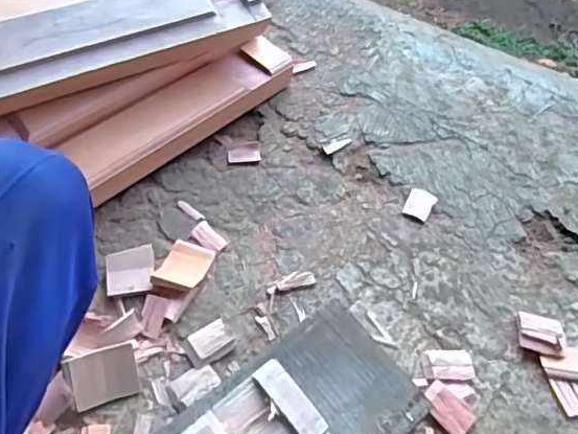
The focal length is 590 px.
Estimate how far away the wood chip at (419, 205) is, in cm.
83.4
